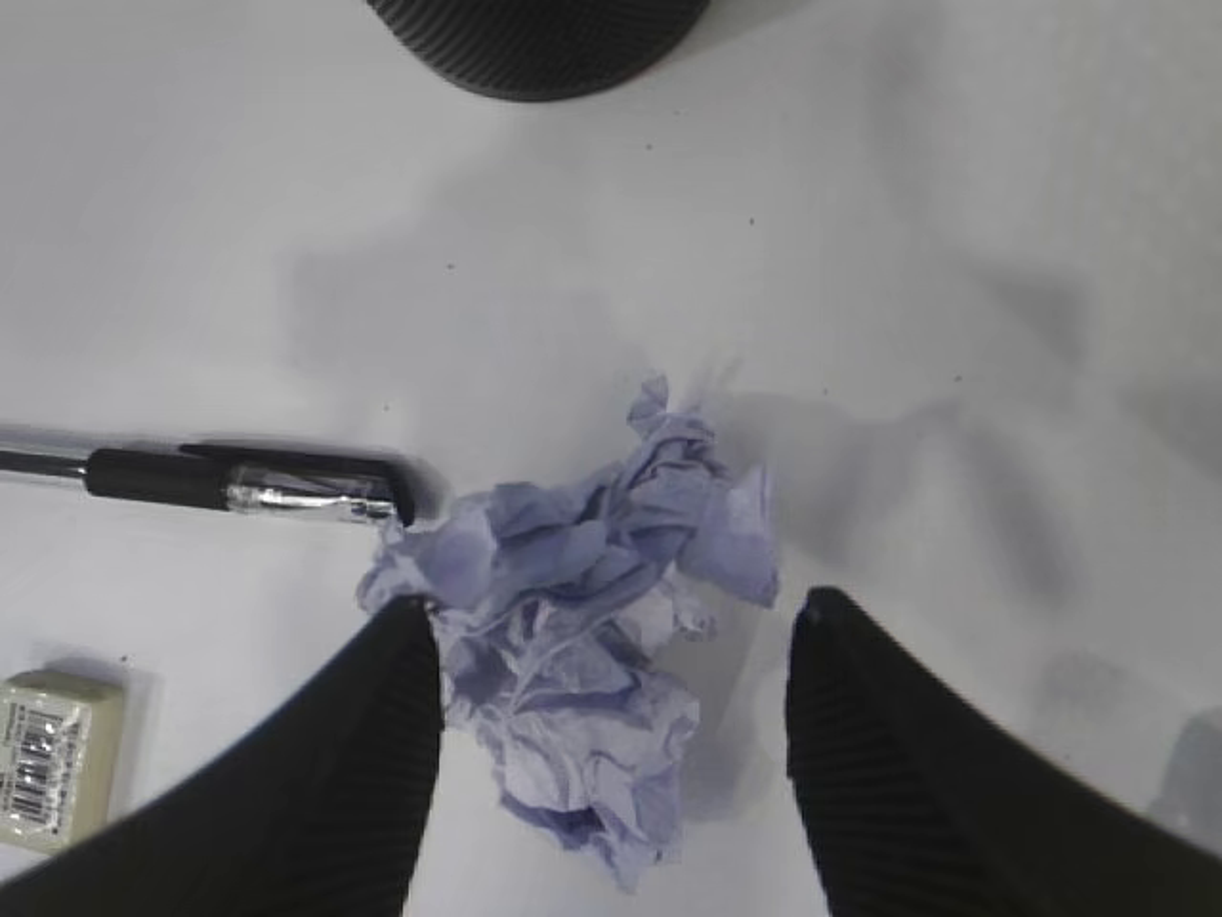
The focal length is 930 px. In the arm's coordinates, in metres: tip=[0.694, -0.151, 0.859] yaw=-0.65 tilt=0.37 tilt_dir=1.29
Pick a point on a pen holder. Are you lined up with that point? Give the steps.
Pen holder: pixel (506, 48)
Spot straight below the gripper: (621, 579)
Error right in the image ~ -0.021 m
Error up in the image ~ 0.086 m
Image right, in the arm's axes = (cos(yaw), sin(yaw)) = (cos(-0.65), sin(-0.65)) = (0.796, -0.605)
Image up, in the arm's axes = (-sin(yaw), cos(yaw)) = (0.605, 0.796)
Move = error right * image right + error up * image up = -0.021 * (0.796, -0.605) + 0.086 * (0.605, 0.796) = (0.035, 0.081) m
New position = tip + move = (0.694, -0.151) + (0.035, 0.081) = (0.729, -0.070) m
Length of the move = sqrt(0.035**2 + 0.081**2) = 0.088 m
Lined up (within 0.02 m)? 0.088 >= 0.02, so no
